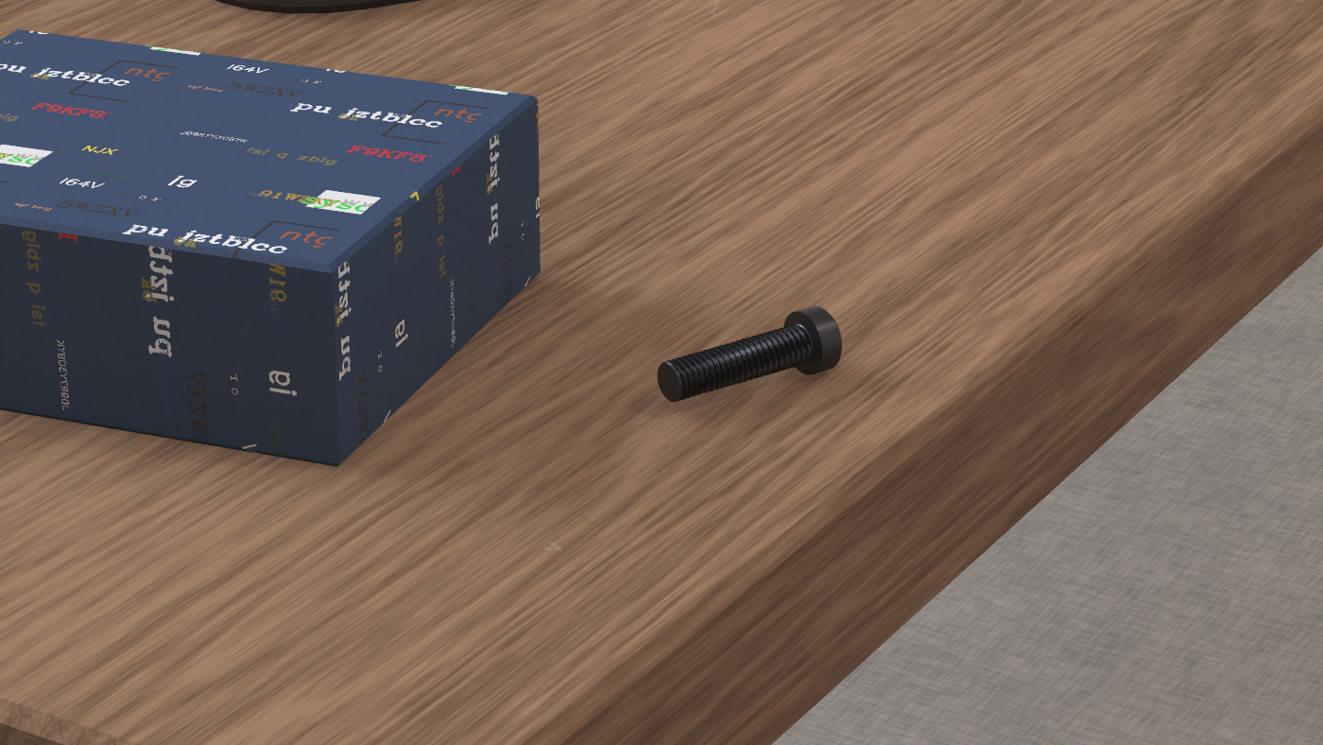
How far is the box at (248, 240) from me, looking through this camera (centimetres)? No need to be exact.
45
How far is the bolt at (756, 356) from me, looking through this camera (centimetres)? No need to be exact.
47
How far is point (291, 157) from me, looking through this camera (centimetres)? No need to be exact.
48
